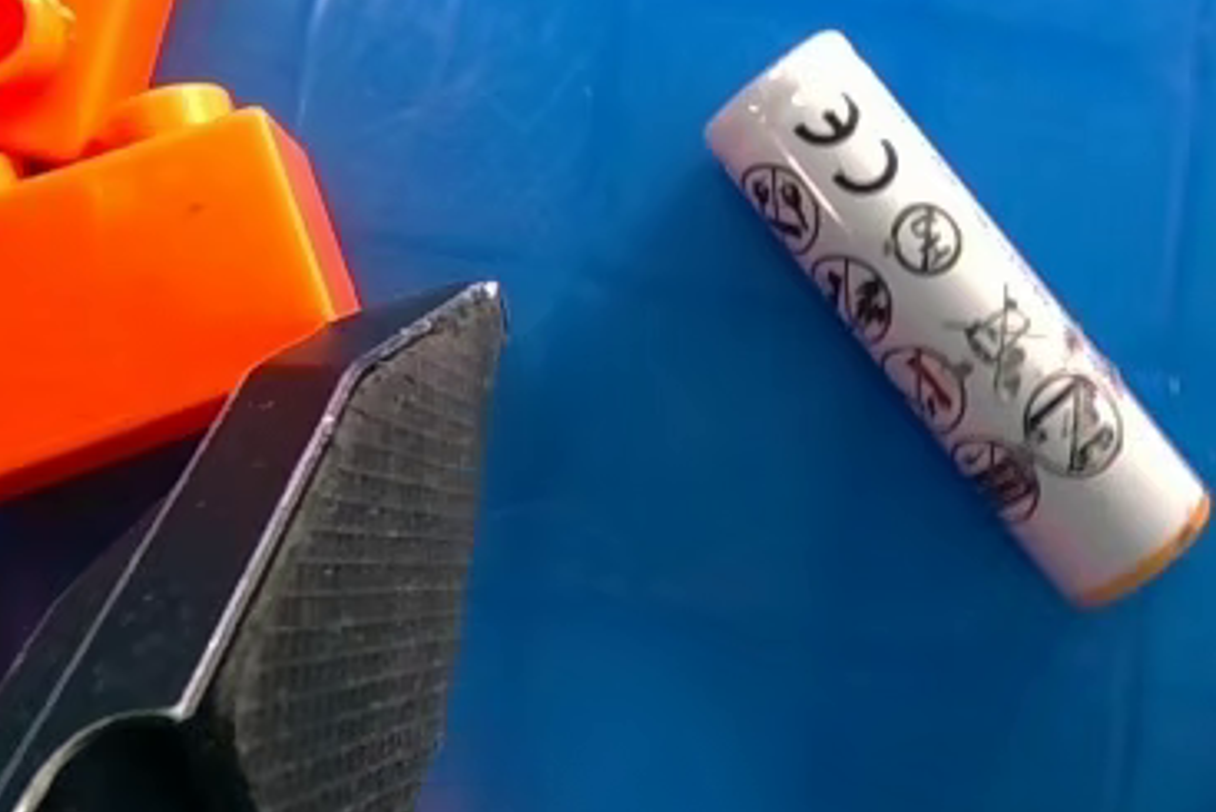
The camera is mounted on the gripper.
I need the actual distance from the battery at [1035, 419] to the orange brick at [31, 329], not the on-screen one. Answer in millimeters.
77
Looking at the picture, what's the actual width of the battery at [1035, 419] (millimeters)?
15
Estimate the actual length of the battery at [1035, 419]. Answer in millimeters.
52
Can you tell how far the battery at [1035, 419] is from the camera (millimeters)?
107
